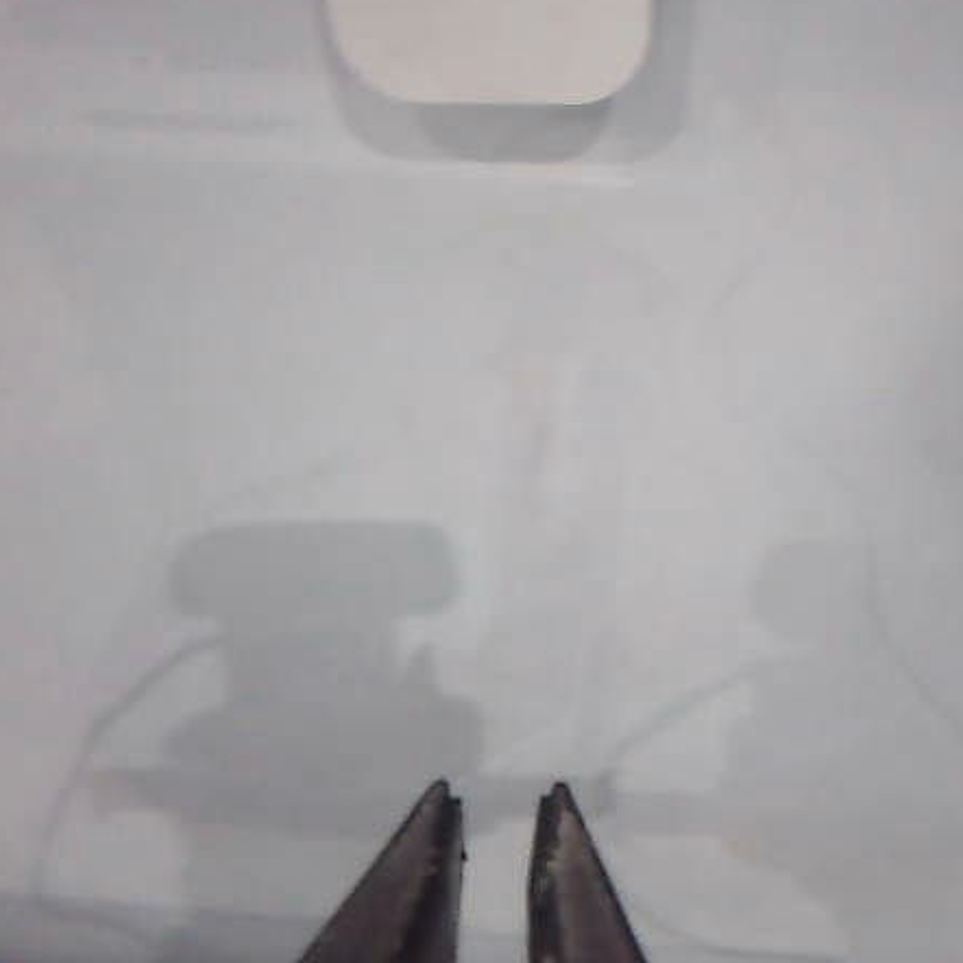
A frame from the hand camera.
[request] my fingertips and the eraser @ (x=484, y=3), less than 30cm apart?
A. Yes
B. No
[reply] A. Yes
